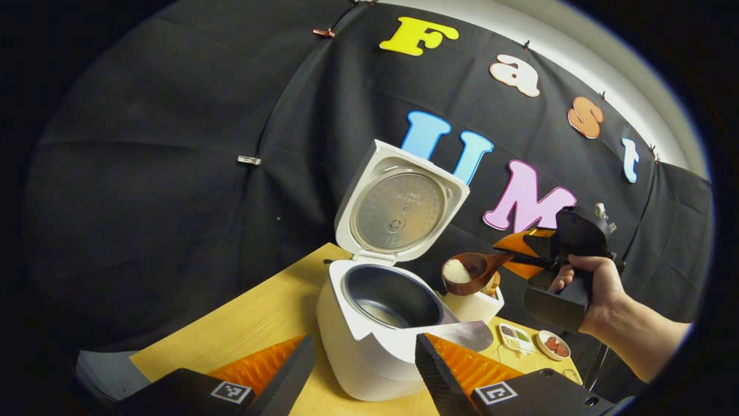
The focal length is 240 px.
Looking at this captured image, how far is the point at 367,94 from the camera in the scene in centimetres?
80.6

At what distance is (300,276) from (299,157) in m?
0.515

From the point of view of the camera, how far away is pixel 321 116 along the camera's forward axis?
826 millimetres

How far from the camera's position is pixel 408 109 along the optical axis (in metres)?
0.788

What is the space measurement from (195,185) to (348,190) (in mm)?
551

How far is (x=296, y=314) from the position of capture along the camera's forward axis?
1.350 ft

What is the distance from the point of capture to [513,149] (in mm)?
728

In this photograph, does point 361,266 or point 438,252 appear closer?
point 361,266

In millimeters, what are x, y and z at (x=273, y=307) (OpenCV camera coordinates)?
(-196, 224, 402)

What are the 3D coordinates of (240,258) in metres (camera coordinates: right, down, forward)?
(-0.525, 0.219, 0.816)

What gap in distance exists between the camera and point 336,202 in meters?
0.848

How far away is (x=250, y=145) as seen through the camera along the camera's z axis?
2.486 ft

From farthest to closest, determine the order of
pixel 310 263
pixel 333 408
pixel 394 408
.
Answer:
pixel 310 263 → pixel 394 408 → pixel 333 408

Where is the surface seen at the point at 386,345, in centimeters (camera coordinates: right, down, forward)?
(1.9, 16.3, 20.6)

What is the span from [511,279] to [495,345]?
355 mm

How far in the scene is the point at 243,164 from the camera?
2.504 ft

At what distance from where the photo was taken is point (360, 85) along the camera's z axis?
0.798 m

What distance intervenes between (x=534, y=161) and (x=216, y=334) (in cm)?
108.3

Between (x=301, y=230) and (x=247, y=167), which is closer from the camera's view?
(x=247, y=167)

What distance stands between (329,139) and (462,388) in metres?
0.869

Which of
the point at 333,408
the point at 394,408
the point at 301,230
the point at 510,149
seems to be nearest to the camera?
the point at 333,408

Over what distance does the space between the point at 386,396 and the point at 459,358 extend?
0.769 feet

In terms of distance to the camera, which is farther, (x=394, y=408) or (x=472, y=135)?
(x=472, y=135)
